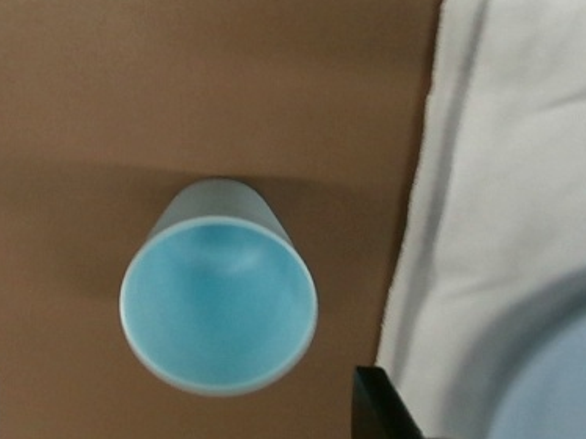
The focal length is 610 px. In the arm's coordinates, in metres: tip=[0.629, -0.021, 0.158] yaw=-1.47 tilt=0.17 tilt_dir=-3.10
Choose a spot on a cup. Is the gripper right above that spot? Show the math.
Cup: pixel (218, 301)
Where the gripper would land: (194, 215)
Error right in the image ≈ 0.012 m
Error up in the image ≈ -0.034 m
Image right, in the arm's axes = (cos(yaw), sin(yaw)) = (cos(-1.47), sin(-1.47)) = (0.101, -0.995)
Image up, in the arm's axes = (-sin(yaw), cos(yaw)) = (0.995, 0.101)
Move = error right × image right + error up × image up = 0.012 × (0.101, -0.995) + (-0.034) × (0.995, 0.101) = (-0.033, -0.015) m
New position = tip + move = (0.629, -0.021) + (-0.033, -0.015) = (0.596, -0.036) m
Length of the move = √((-0.033)² + (-0.015)²) = 0.036 m
Lined up (within 0.02 m)? 0.036 ≥ 0.02, so no
